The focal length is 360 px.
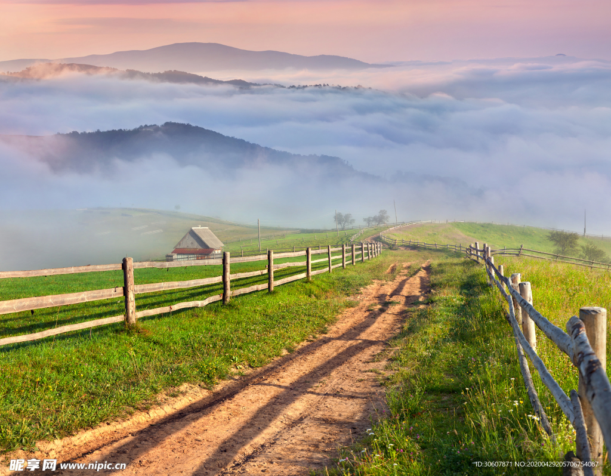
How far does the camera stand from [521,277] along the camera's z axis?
44.1 ft

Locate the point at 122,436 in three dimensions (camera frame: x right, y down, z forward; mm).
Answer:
(-2557, 2782, 5051)

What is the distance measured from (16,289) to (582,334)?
21.8m

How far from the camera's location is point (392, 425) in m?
4.68

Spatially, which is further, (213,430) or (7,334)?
(7,334)

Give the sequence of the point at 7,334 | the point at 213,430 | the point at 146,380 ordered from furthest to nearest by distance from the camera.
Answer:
the point at 7,334 → the point at 146,380 → the point at 213,430

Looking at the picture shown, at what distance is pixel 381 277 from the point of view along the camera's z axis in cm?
2203

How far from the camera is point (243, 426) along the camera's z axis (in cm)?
542

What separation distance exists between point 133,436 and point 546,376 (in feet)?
17.1

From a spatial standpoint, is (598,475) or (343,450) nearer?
(598,475)

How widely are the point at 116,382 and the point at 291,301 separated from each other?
7630 mm

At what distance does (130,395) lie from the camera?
5.93 metres

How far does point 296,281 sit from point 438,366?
1048 centimetres

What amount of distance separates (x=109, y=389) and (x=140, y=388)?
476 millimetres

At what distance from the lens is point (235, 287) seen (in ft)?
50.2

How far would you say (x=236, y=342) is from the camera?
28.8 ft

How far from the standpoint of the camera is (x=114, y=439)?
497 centimetres

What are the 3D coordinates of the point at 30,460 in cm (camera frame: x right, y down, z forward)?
(-335, 271, 440)

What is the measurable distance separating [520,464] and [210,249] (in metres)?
74.7

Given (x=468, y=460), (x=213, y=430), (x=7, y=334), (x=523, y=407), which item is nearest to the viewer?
(x=468, y=460)

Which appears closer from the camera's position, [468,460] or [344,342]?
[468,460]

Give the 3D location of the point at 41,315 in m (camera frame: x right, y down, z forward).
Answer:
(-7.89, 2.31, 10.79)

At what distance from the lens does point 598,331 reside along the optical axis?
2.88 m
